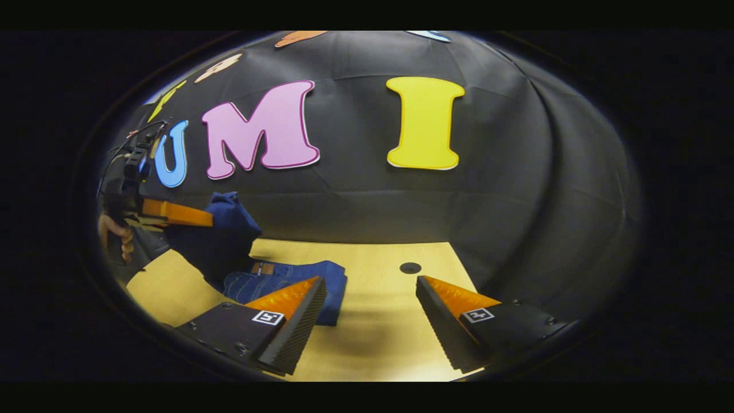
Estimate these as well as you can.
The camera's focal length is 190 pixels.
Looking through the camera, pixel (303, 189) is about 46.2 cm away.
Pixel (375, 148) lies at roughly 40.3 cm from the camera.
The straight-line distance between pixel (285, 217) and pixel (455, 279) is 52.1 cm.
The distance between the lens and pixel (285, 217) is 52.6 cm.
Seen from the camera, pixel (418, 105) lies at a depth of 33.2 cm.
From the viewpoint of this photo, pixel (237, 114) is 34.8 cm away.
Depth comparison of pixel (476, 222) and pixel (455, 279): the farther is pixel (476, 222).
